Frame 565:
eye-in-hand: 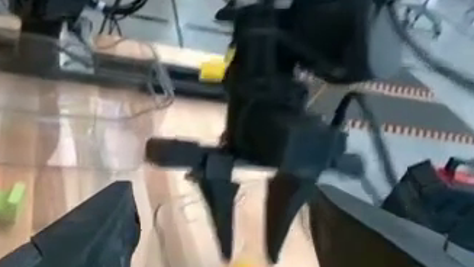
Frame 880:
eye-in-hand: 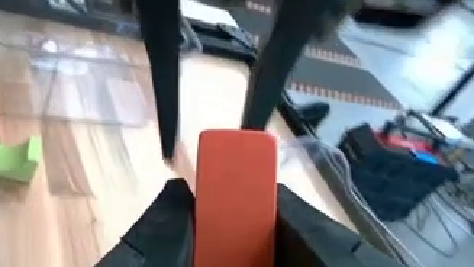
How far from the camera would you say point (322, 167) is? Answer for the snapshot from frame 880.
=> Point (322, 167) sits about 25.0 inches away.
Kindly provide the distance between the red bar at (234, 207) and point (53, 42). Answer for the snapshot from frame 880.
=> roughly 20.8 inches
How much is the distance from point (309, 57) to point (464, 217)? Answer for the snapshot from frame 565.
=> That's roughly 77.0 inches.
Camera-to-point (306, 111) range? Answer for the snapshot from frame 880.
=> Point (306, 111) sits about 27.6 inches away.
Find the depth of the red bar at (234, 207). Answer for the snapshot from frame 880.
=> I'd estimate 3.5 inches.
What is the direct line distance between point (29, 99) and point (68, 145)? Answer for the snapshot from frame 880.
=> ~2.8 inches
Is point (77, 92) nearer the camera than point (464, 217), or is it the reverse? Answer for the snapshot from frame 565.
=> Point (77, 92) is closest.
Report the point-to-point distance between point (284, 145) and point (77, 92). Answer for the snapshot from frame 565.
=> approx 16.9 inches
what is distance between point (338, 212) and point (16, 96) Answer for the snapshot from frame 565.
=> It's about 23.9 inches.
